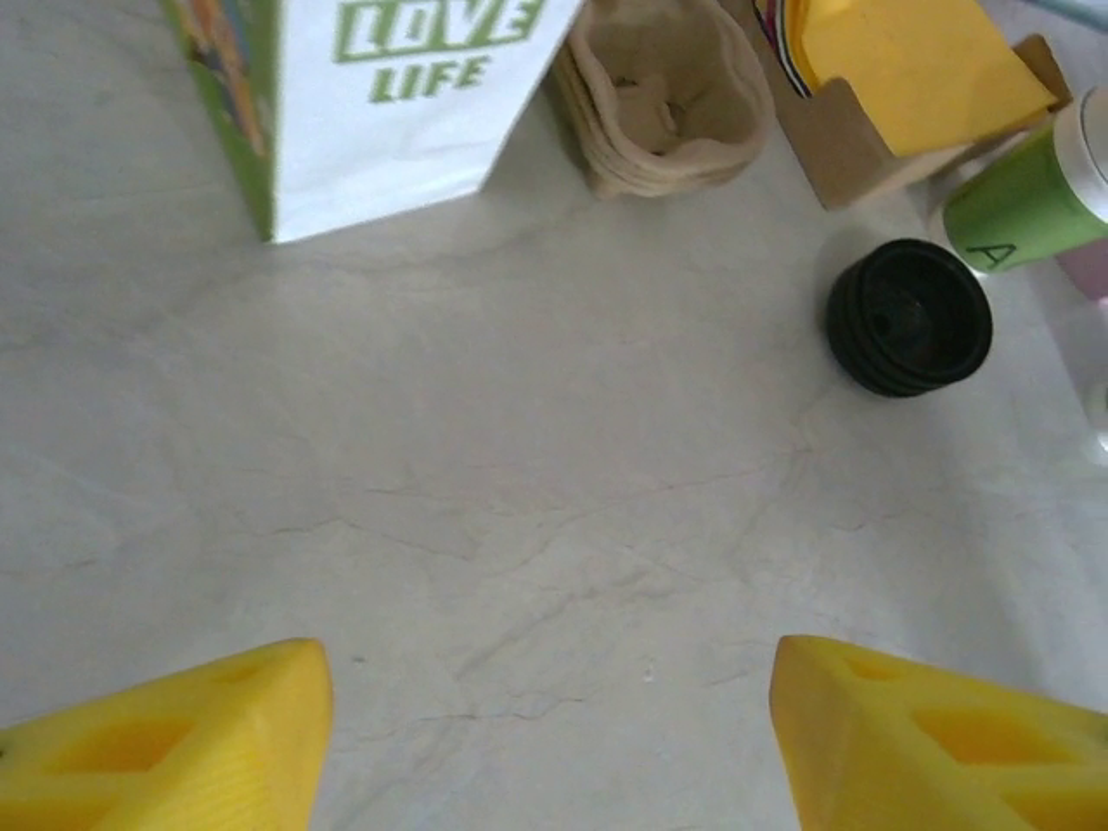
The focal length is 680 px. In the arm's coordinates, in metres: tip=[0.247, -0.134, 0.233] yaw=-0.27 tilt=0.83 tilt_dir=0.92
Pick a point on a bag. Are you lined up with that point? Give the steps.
Bag: at (359, 111)
Where the gripper would land, going straight down: (351, 646)
Gap right in the image ≈ -0.023 m
Gap up in the image ≈ 0.184 m
Image right, in the arm's axes = (cos(yaw), sin(yaw)) = (cos(-0.27), sin(-0.27)) = (0.964, -0.267)
Image up, in the arm's axes = (-sin(yaw), cos(yaw)) = (0.267, 0.964)
Move = gap right × image right + gap up × image up = -0.023 × (0.964, -0.267) + 0.184 × (0.267, 0.964) = (0.027, 0.184) m
New position = tip + move = (0.247, -0.134) + (0.027, 0.184) = (0.274, 0.050) m
Distance to move = √(0.027² + 0.184²) = 0.186 m
Lined up (within 0.02 m)? 0.186 ≥ 0.02, so no
